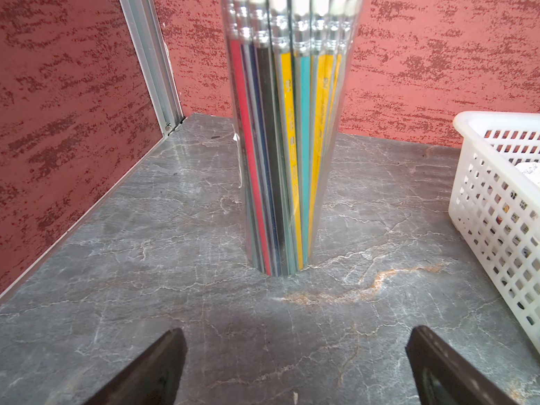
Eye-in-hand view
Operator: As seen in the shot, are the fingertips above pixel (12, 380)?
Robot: Yes
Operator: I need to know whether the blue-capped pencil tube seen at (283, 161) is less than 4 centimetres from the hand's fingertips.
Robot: No
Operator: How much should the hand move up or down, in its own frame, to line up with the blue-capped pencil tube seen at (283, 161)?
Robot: Up by 4.8 centimetres
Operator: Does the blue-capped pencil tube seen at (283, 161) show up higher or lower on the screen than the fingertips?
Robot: Higher
